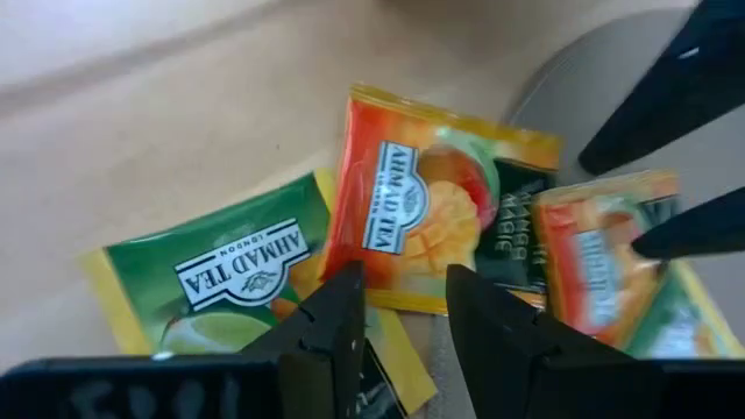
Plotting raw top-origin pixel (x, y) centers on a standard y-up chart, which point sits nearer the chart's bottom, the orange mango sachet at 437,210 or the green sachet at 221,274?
the orange mango sachet
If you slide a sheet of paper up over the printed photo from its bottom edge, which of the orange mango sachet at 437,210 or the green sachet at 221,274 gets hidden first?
the green sachet
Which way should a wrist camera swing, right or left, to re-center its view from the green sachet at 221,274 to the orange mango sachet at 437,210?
right
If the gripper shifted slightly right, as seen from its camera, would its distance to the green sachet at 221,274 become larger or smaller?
larger
